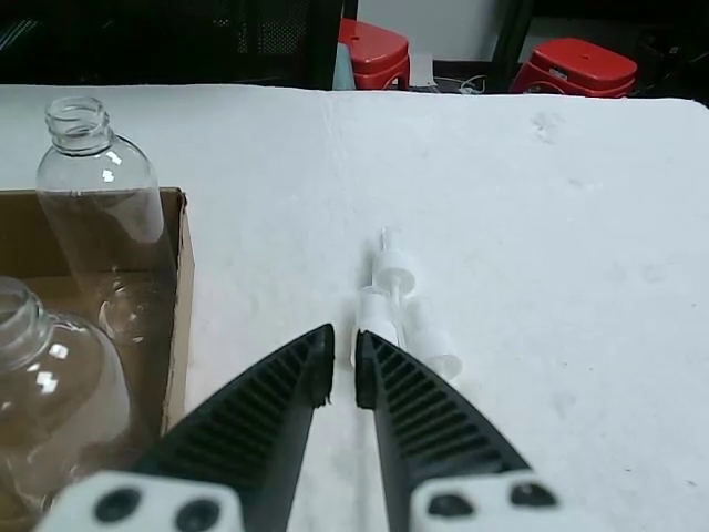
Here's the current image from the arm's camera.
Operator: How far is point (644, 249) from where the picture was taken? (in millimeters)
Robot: I'd say 345 millimeters.
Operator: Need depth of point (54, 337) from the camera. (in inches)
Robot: 5.1 inches, roughly.
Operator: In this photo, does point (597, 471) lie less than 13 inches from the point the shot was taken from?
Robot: Yes
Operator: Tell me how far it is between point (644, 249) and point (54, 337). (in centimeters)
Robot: About 34.9 centimeters apart.
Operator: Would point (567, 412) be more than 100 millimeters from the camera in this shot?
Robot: Yes
